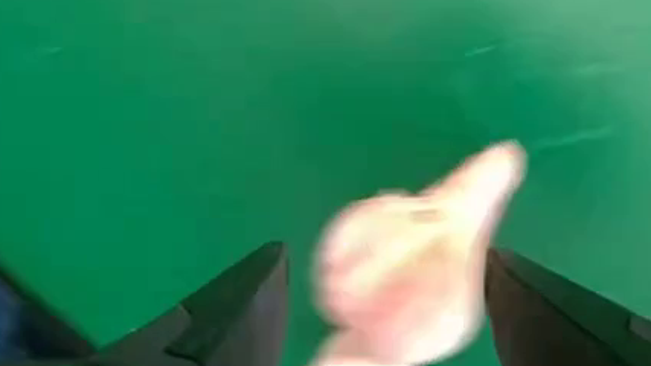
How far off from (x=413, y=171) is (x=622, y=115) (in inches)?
2.34

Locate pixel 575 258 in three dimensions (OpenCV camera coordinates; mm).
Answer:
(76, 23, 147)

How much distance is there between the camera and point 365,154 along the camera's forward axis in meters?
0.152

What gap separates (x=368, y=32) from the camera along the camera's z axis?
0.140 metres

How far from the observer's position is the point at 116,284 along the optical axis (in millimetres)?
195

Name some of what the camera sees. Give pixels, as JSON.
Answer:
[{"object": "blurred garlic bulb", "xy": [407, 281]}]

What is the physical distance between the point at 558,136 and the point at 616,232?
0.113 feet

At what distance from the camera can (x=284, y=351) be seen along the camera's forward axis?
0.611ft

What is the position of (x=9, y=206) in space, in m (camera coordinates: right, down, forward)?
(-0.123, 0.009, 0.195)

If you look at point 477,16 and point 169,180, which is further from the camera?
point 169,180

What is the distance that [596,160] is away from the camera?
5.36 inches

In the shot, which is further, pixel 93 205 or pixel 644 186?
pixel 93 205

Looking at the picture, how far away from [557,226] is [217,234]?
11.2 centimetres

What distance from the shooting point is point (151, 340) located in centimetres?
6.3

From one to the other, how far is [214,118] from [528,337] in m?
0.115

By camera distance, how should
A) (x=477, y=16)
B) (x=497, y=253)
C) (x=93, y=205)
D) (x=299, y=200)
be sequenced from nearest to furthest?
(x=497, y=253) → (x=477, y=16) → (x=299, y=200) → (x=93, y=205)

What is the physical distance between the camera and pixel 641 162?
13.3 cm

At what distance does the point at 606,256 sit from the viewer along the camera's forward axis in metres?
0.144
